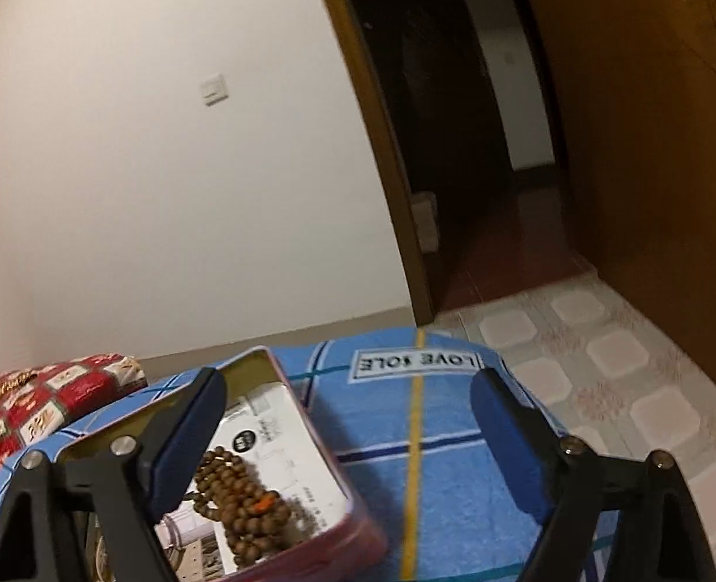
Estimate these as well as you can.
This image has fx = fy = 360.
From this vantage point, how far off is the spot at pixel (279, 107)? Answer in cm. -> ~102 cm
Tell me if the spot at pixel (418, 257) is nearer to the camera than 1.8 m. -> yes
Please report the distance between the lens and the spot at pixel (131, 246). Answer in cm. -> ~123 cm
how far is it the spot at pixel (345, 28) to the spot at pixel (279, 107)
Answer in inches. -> ~13 in
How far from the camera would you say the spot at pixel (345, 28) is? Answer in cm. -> ~90 cm
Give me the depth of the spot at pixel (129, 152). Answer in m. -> ~1.06 m
